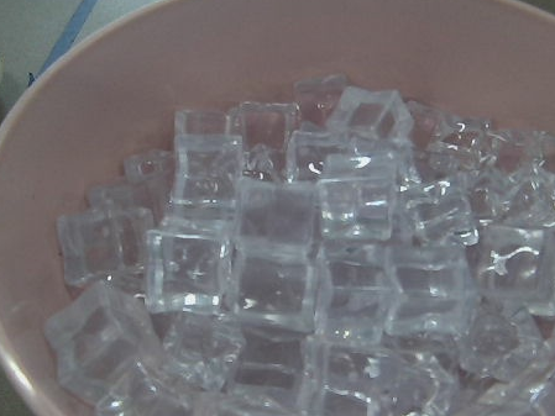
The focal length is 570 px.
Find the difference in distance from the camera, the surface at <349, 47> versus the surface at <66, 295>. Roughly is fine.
The difference in camera distance, the surface at <349, 47> minus the surface at <66, 295>, is 0.06 metres.
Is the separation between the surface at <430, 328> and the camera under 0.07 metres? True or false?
false
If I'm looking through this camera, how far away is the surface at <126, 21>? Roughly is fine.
The camera sees the surface at <126, 21> at a depth of 0.21 metres.
